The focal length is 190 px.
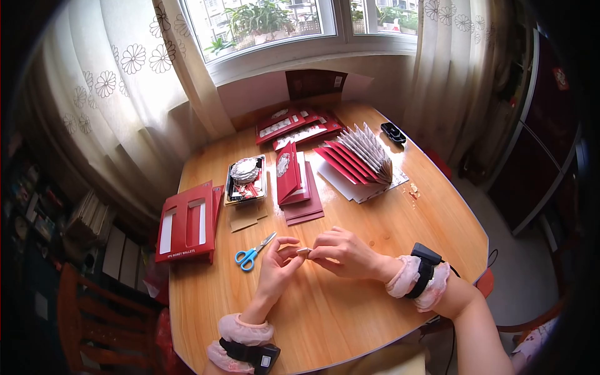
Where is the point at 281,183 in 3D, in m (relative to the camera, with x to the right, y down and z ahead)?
(-0.042, -0.011, 0.541)

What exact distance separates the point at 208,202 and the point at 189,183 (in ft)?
0.75

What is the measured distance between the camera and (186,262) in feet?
1.31

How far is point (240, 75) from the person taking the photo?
0.66m

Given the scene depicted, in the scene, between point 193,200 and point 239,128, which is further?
point 239,128

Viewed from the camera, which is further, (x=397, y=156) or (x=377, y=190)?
(x=397, y=156)

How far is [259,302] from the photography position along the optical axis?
0.960ft

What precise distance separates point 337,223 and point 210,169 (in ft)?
1.61

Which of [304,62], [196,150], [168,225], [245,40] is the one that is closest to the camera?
[168,225]

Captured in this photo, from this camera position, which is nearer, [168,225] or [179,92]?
[168,225]

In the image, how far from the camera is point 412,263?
0.933ft

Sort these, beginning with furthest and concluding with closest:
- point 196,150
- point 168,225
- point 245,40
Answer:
point 245,40 → point 196,150 → point 168,225

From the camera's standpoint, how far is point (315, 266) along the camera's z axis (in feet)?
1.25

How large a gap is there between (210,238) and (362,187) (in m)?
0.40

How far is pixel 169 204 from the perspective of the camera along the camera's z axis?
50.2cm

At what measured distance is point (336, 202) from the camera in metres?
0.47

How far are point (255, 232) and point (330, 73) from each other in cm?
62.6

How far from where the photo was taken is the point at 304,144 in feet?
2.01

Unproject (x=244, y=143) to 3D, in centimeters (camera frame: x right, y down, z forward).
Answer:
(-20.3, -17.1, 71.9)

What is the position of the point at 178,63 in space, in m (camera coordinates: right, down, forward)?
(-0.382, -0.403, 0.439)

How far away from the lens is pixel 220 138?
78.0 centimetres

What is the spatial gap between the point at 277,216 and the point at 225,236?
0.490 ft

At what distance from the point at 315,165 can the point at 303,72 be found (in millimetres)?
376
